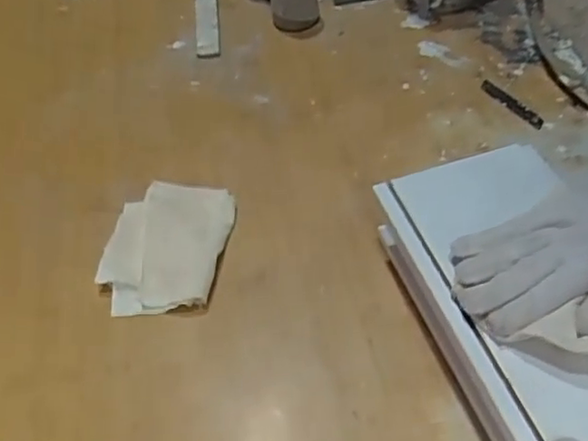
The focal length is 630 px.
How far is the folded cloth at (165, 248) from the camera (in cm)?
63.2
